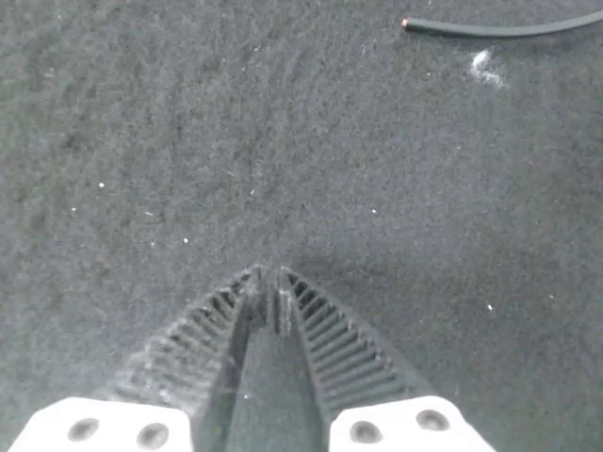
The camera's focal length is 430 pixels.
Prompt: Can you tell how far point (419, 106) is from the camera? Tell me briefly.
Response: The range from the camera to point (419, 106) is 5.5 inches.

Prompt: How far into the scene is point (411, 186), counting from the camera? Tell me briefly.
Response: Point (411, 186) sits 5.5 inches from the camera.

Prompt: Quick one: depth of point (286, 392)? Tell me briefly.
Response: From the lens, point (286, 392) is about 5.2 inches away.

Prompt: Distance of point (425, 314) from the lens? Tell me briefly.
Response: Point (425, 314) lies at roughly 5.4 inches from the camera.

Prompt: Depth of point (186, 230) from the viewer? Tell me briefly.
Response: The distance between the lens and point (186, 230) is 5.5 inches.

Prompt: I'm wondering how far point (186, 230) is from point (286, 392). Tell me briefly.
Response: In the real scene, point (286, 392) and point (186, 230) are separated by 2.4 inches, point to point.

Prompt: Where along the depth axis is point (169, 181), counting from the camera? Tell me briefly.
Response: Seen from the camera, point (169, 181) lies at a depth of 5.5 inches.

